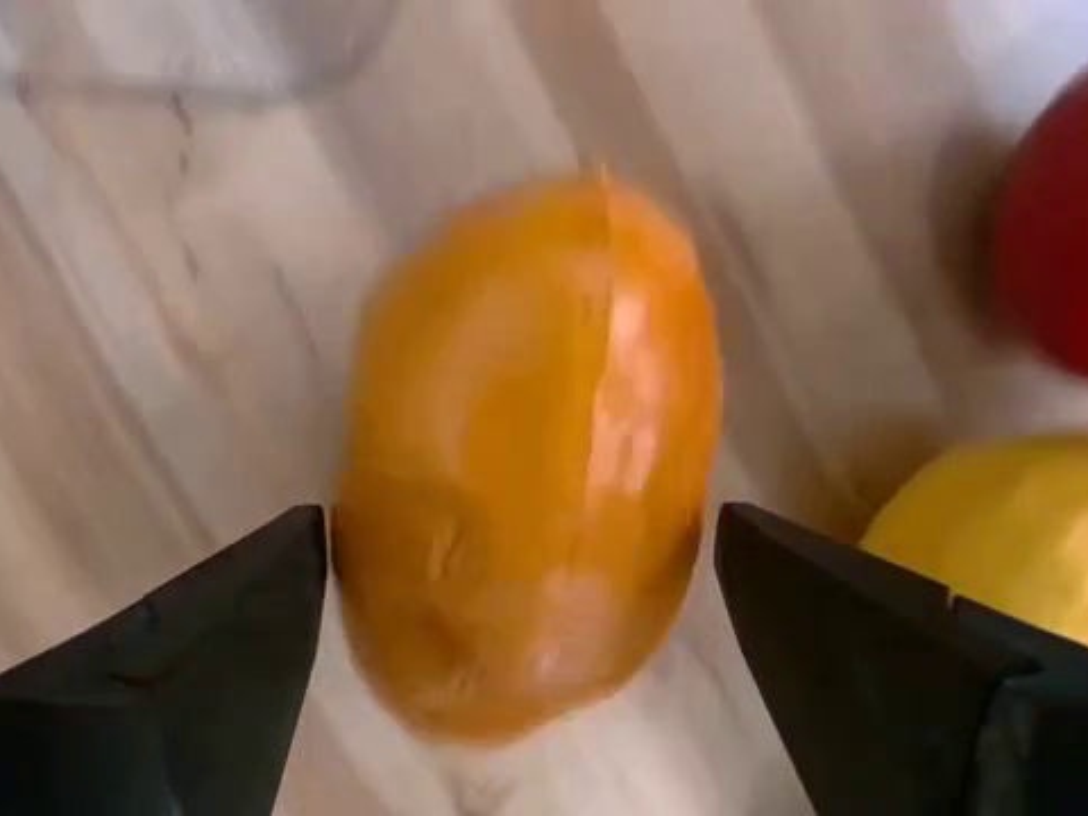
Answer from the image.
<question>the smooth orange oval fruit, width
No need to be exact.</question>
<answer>Around 51 mm across.</answer>
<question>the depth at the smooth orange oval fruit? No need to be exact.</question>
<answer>That's 91 mm.</answer>
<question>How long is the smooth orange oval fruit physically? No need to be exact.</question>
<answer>It comes to about 78 mm.</answer>
